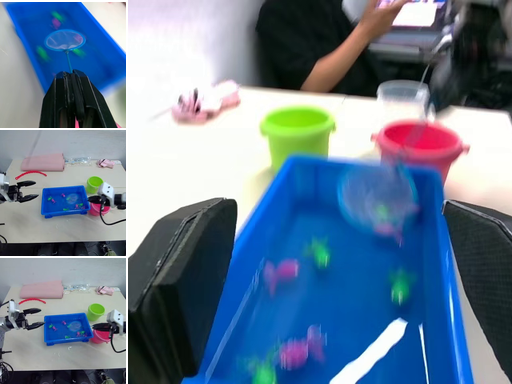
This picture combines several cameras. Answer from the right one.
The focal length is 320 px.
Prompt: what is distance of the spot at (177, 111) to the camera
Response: ~792mm

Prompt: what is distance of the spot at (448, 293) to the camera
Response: ~227mm

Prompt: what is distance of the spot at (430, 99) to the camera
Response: ~351mm

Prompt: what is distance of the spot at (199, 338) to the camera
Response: ~71mm

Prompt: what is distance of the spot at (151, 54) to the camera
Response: ~769mm

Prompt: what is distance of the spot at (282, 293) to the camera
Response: ~304mm

